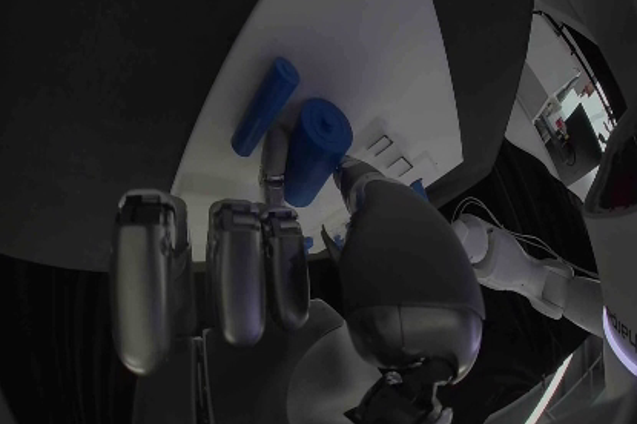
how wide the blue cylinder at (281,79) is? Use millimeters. Best guess: 15 millimeters.
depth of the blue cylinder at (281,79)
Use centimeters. Depth: 9.0 centimeters.
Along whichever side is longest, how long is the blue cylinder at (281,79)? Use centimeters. I'd put the blue cylinder at (281,79) at 5.2 centimeters.
